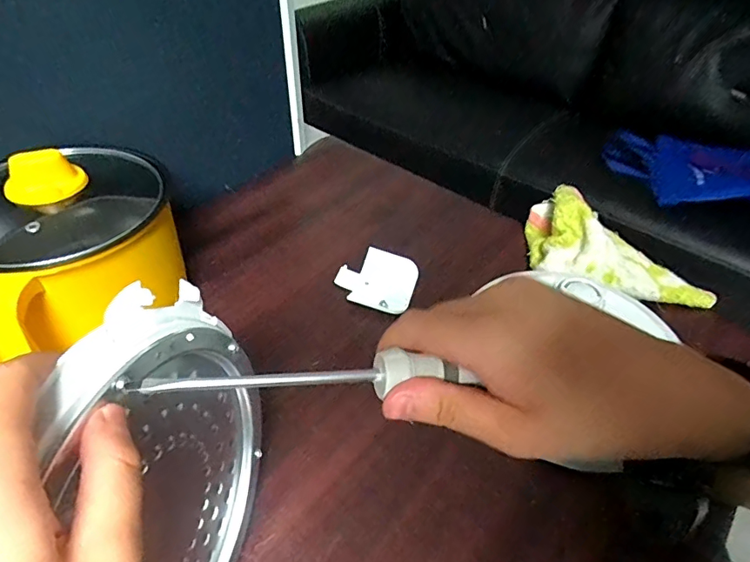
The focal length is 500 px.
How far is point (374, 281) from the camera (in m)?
0.507
